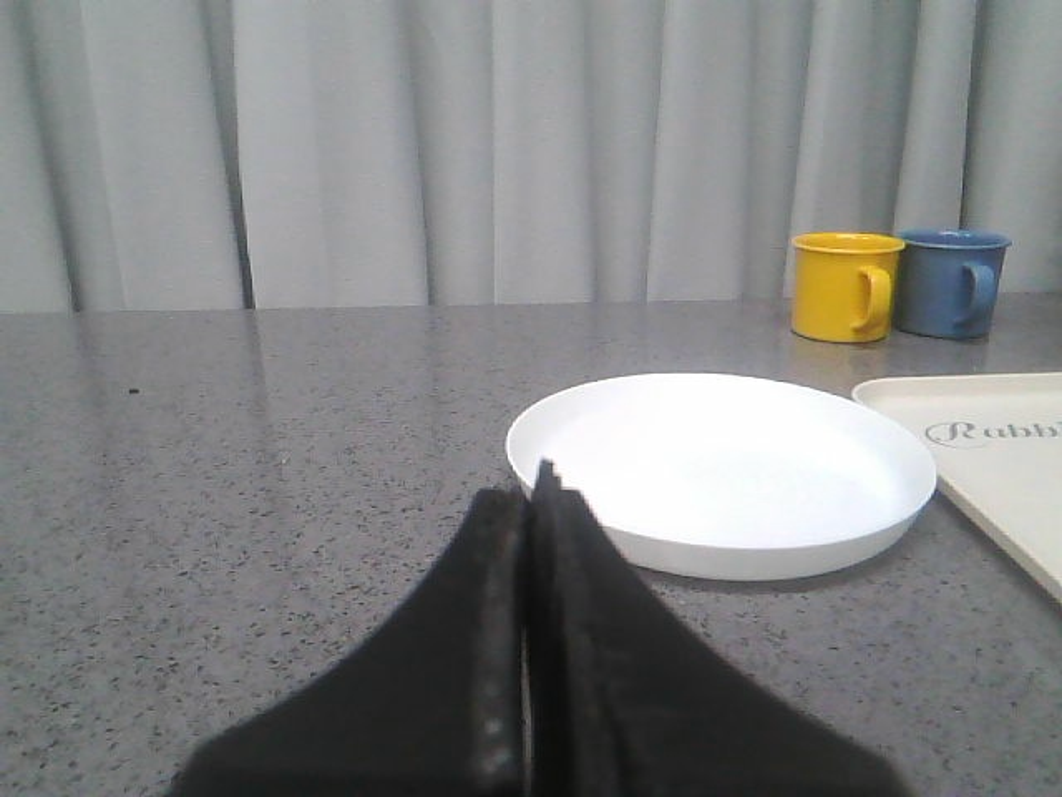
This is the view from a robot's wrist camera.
[request] is the yellow mug at (847, 269) more than 4 cm across
[reply] Yes
[request] So to get the blue mug at (949, 266) to the white plate at (714, 474), are we moving it closer to the camera or farther from the camera?
[reply] Closer
[request] Considering only the image's vertical axis, to reach the yellow mug at (847, 269), which way does the white plate at (714, 474) need to move?
[reply] Up
[request] Which horizontal direction in the frame leads the white plate at (714, 474) to the blue mug at (949, 266)?
[reply] Right
[request] From the blue mug at (949, 266) to the yellow mug at (847, 269): what is the 3D move in camera-relative left/right, up/down and forward/back? (Unit: cm) Round it.
[reply] 7 cm to the left, then 0 cm down, then 1 cm back
